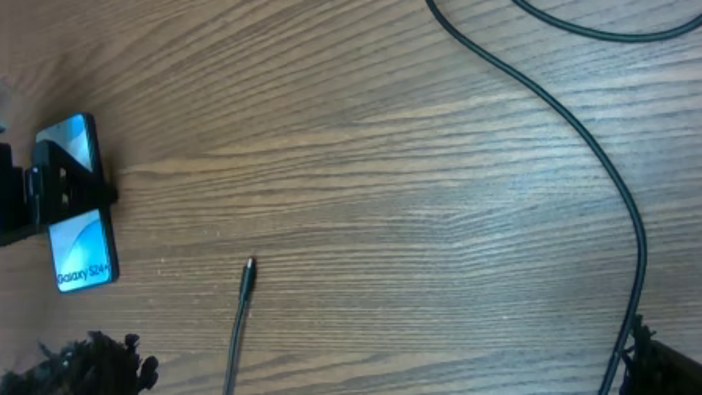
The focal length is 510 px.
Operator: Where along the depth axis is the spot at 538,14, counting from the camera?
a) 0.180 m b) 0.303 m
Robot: b
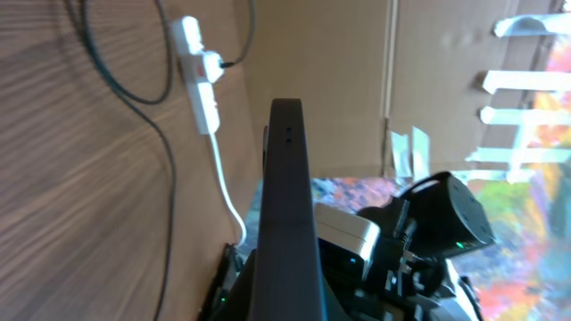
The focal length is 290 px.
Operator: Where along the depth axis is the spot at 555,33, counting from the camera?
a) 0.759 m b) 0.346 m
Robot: a
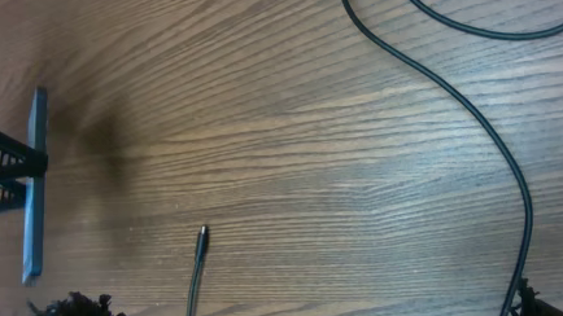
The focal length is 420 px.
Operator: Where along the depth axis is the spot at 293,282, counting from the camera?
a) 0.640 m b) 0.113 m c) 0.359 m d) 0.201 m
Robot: c
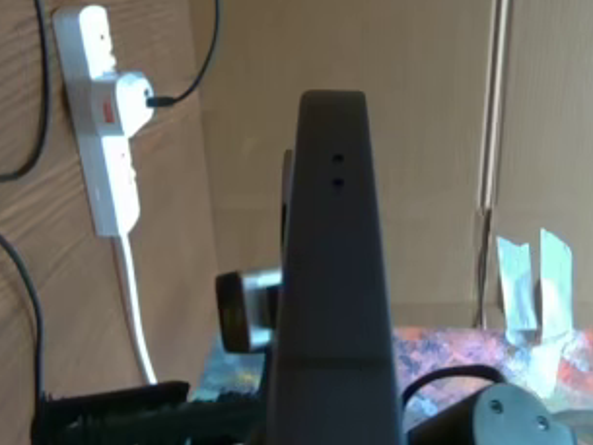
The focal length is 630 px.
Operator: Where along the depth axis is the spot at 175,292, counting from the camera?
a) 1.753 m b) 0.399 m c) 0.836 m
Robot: c
